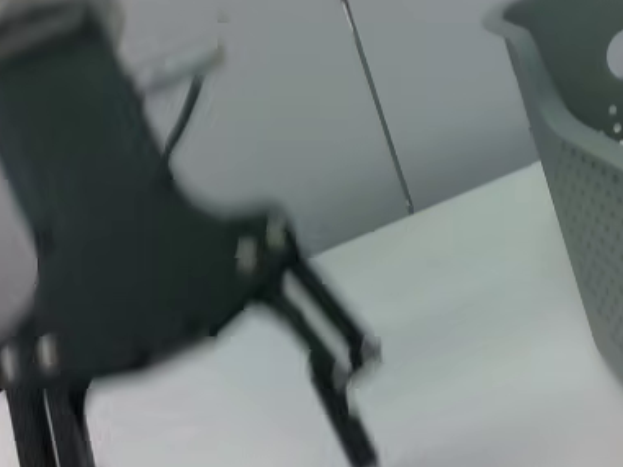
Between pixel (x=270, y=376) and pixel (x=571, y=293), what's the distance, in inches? I get 8in.
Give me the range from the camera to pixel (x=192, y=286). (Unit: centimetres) Maybe 37cm.
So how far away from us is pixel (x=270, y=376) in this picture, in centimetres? Approximately 63cm.
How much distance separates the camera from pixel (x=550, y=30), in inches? 19in.
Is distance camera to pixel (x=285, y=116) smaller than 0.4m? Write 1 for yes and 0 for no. 0
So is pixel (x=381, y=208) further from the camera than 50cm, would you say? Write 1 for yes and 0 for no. 1
